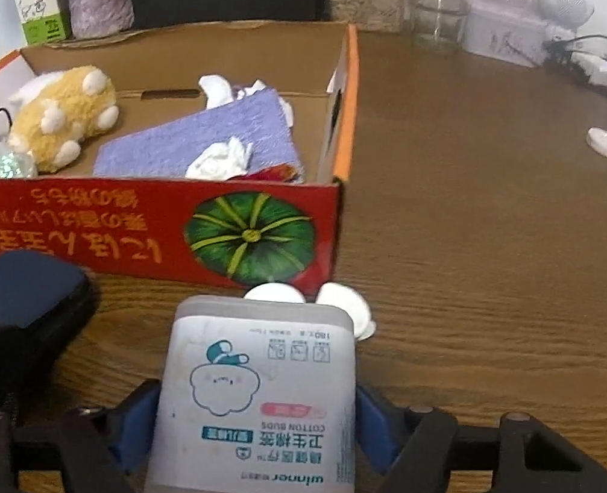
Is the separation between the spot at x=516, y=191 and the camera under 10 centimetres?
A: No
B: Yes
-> A
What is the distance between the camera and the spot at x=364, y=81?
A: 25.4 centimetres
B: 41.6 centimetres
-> B
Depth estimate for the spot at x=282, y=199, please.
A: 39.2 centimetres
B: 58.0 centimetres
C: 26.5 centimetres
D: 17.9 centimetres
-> D
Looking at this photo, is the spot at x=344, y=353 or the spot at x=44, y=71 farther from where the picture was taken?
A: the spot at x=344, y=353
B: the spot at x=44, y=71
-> B
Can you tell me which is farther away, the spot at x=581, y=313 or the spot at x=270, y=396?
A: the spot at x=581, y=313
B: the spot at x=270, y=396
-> A
